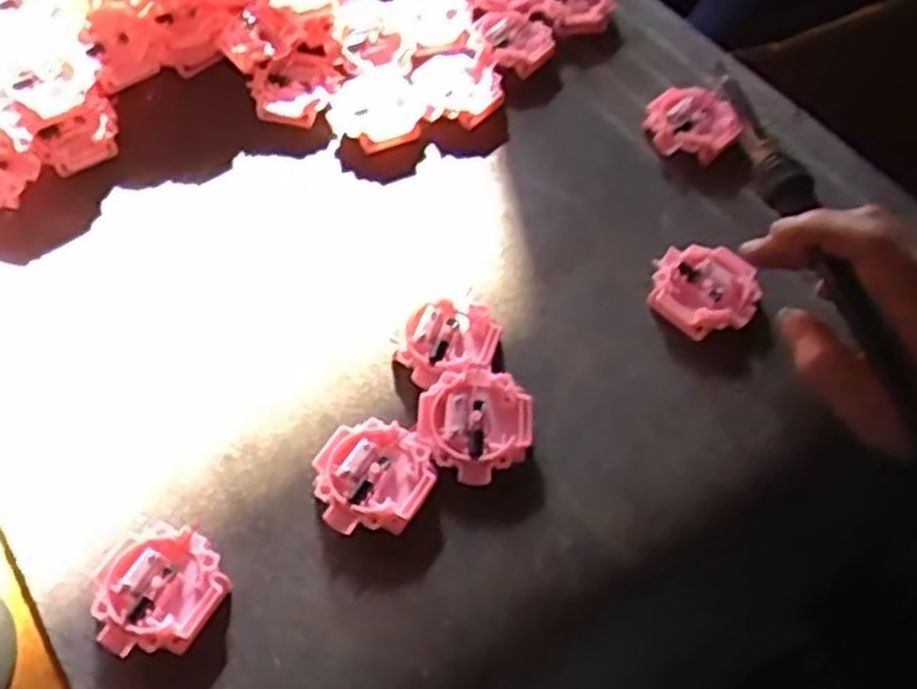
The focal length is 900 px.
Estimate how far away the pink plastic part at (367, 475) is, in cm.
41.2
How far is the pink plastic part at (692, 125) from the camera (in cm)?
54.5
